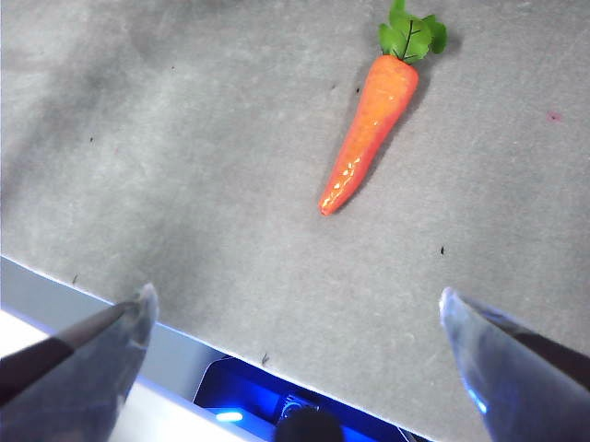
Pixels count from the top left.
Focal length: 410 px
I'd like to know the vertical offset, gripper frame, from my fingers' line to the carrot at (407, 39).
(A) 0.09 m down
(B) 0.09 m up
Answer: B
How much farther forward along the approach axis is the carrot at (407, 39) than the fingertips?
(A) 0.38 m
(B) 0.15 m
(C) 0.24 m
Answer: C
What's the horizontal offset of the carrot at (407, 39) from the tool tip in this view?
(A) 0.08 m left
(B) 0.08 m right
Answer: B
